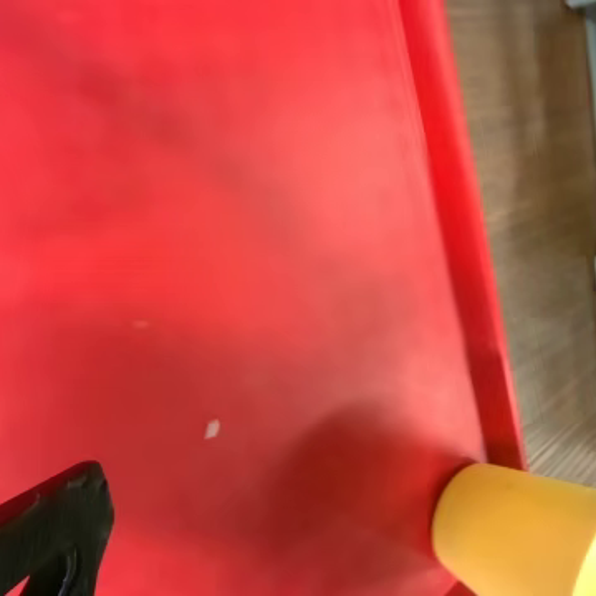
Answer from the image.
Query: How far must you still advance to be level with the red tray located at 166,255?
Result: 94 millimetres
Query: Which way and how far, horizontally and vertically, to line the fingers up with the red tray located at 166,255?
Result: left: 68 millimetres, up: 8 millimetres
